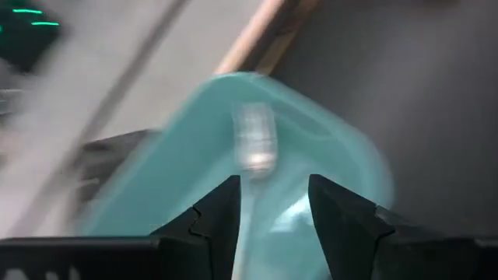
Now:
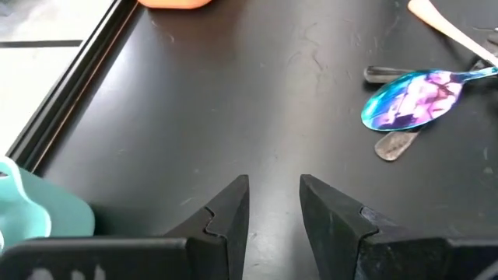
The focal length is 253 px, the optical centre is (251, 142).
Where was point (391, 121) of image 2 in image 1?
out of view
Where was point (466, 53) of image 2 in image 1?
out of view
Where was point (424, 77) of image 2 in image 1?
out of view
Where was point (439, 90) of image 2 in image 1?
out of view
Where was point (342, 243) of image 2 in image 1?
on the gripper
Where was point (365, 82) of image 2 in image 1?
out of view
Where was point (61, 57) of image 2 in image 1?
out of view
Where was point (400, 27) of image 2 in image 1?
out of view
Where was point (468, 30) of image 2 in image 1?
out of view
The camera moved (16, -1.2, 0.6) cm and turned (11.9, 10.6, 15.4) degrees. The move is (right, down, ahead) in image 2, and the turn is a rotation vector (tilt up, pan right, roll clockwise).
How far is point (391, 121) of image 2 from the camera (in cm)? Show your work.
In image 1: out of view, so can't triangulate
Depth ≈ 19.4 cm
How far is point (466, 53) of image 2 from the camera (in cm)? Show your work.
In image 1: out of view, so can't triangulate
Depth ≈ 20.9 cm
